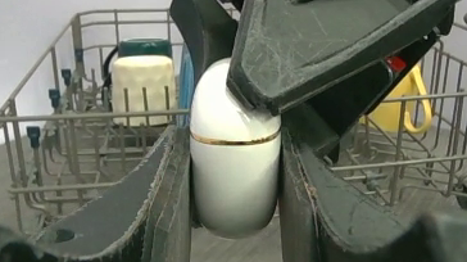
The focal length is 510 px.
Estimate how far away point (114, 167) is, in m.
0.646
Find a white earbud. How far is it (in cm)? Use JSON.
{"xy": [236, 140], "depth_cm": 11.6}
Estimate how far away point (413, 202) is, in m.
0.588
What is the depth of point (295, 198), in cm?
9.5
